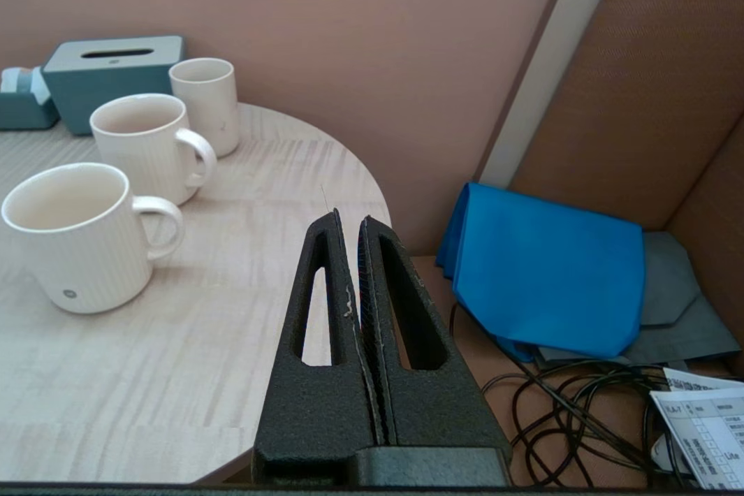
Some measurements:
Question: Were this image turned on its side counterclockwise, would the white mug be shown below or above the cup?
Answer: below

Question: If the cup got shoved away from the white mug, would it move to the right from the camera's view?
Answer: yes

